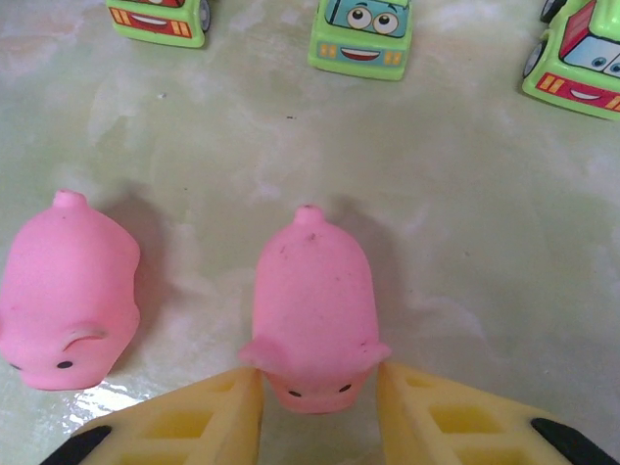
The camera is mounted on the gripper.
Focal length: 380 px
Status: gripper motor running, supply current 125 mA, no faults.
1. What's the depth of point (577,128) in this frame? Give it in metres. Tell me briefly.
Somewhere near 0.115 metres.
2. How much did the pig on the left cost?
I can't tell its price from the photo.
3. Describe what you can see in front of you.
Two pink pig toys rest on a pale green, marbled surface, one of them between my yellow gripper fingers. Along the top edge are three bright green toy vehicles with cartoon faces, all partly out of view or near the edge.
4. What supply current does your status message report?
The status message reports a supply current of 125 mA.
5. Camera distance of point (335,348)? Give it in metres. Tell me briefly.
It's about 0.074 metres away.
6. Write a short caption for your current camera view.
A yellow gripper reaches around a pink toy pig while smiling toy cars look on.
